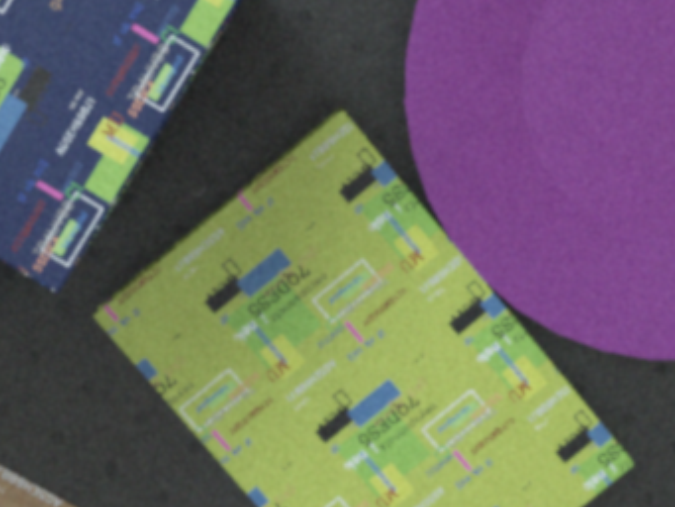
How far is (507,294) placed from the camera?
661mm

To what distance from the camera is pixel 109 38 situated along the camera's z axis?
19.11 inches

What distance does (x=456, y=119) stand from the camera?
65.3cm

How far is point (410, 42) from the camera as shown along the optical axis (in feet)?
2.116

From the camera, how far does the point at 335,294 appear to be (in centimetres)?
65.8
